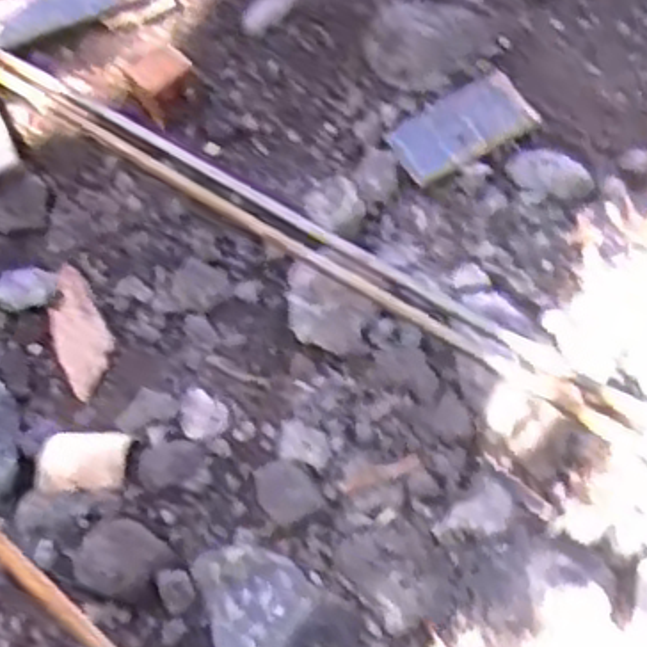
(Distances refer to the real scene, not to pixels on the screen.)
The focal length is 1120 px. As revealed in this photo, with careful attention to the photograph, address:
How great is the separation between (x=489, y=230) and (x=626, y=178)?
4.44 inches

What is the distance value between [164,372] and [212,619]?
0.192 meters

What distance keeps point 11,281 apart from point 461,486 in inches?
14.80

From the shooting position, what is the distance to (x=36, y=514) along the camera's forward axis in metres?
0.757

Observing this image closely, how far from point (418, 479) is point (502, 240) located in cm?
19.9

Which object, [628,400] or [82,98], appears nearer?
[628,400]

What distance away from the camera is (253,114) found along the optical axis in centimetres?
90.9

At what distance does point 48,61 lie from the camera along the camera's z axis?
39.03 inches

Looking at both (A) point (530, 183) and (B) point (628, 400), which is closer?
(B) point (628, 400)

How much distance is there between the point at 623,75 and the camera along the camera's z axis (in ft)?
2.889

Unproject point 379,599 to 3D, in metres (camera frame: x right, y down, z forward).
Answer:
(0.034, 0.165, 0.682)

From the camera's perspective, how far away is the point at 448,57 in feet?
2.912

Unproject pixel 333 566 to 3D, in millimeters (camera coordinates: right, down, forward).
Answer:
(6, 148, 698)

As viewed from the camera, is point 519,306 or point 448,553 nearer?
point 448,553

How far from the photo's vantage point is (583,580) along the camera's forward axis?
2.169ft

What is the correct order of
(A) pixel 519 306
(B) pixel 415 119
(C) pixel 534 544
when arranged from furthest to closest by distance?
(B) pixel 415 119
(A) pixel 519 306
(C) pixel 534 544

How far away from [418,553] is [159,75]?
0.455 metres

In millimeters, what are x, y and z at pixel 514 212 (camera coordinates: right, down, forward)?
(142, -83, 823)

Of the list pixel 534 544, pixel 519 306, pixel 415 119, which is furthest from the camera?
pixel 415 119

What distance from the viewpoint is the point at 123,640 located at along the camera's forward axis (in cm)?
69.4

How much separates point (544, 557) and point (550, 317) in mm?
176

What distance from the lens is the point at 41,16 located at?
993 mm

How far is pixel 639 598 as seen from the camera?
661mm
